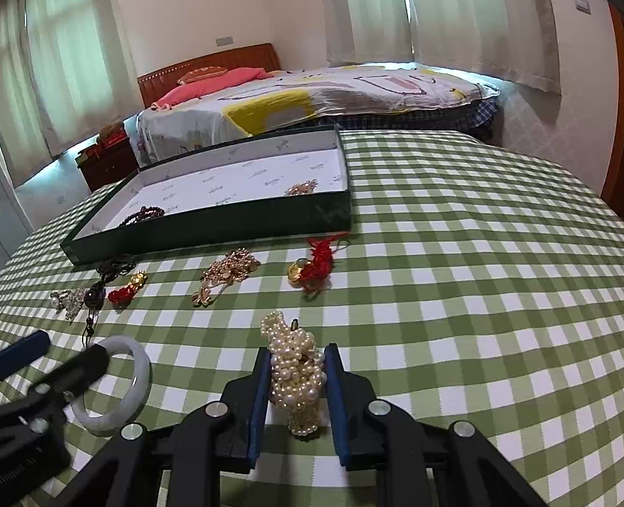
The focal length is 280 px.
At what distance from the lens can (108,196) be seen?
0.33 meters

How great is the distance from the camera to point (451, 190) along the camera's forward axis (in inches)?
10.34

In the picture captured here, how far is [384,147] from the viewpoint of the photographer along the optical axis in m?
0.37

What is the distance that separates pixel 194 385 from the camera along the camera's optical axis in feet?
0.43

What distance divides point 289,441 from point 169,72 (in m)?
2.77

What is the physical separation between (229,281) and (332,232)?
0.289 ft

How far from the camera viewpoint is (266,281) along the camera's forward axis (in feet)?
0.62

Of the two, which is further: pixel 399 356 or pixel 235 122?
pixel 235 122

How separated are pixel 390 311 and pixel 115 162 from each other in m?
2.31

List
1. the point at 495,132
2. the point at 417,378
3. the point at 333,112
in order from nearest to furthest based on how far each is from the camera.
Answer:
the point at 417,378 → the point at 333,112 → the point at 495,132

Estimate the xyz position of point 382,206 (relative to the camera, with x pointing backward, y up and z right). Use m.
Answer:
(-0.247, 0.043, 0.063)

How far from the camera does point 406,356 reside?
13.1 cm

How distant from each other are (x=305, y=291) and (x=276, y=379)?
0.263ft

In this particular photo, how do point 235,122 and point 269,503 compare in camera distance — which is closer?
point 269,503

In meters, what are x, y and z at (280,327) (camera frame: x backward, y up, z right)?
(-0.133, -0.036, -0.015)

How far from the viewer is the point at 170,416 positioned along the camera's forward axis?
0.380ft

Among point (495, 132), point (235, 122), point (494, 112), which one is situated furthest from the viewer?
point (495, 132)

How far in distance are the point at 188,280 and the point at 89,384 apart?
116mm

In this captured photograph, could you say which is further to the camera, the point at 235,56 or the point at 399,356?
the point at 235,56

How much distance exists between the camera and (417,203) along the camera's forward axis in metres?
0.25

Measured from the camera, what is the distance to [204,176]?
1.229ft

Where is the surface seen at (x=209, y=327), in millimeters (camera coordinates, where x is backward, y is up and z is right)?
(-163, -45, -64)

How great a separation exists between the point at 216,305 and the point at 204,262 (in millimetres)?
53
